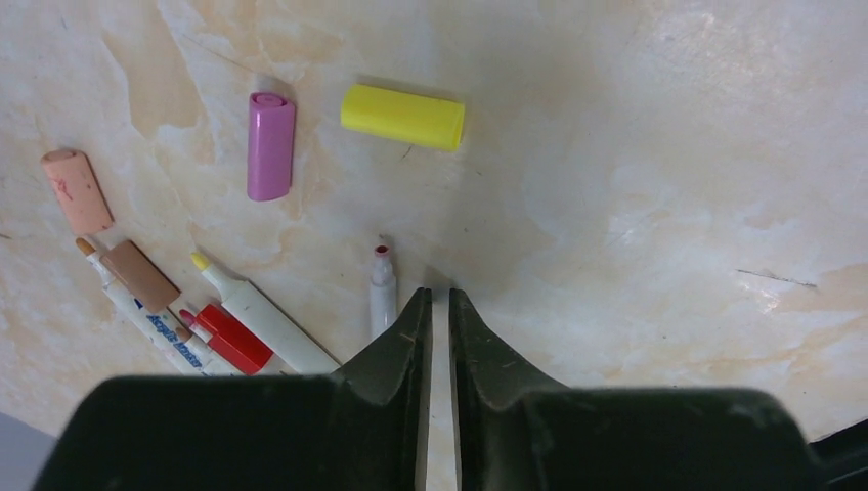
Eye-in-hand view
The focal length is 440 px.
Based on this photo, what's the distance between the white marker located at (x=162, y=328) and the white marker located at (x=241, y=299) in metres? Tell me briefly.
Just about 0.054 m.

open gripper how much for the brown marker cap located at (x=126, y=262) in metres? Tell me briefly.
My estimate is 0.013 m.

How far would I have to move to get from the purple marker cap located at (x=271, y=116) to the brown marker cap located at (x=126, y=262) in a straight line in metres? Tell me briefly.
Estimated: 0.105 m.

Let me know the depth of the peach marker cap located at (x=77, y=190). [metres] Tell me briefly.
Roughly 0.156 m.

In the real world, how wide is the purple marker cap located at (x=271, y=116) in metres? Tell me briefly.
0.012 m

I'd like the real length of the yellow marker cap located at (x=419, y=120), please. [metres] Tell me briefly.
around 0.031 m

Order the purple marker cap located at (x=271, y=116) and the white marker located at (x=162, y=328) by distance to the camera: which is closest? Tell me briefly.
The purple marker cap is the nearer one.

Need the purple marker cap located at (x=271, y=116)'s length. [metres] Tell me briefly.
Estimated 0.031 m.

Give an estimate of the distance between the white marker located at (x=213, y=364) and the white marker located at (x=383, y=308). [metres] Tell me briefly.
The distance is about 0.096 m.

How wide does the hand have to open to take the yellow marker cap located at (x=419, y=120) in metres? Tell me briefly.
I'd say 0.011 m.

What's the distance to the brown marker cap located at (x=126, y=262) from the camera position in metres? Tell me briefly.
The depth is 0.174 m.

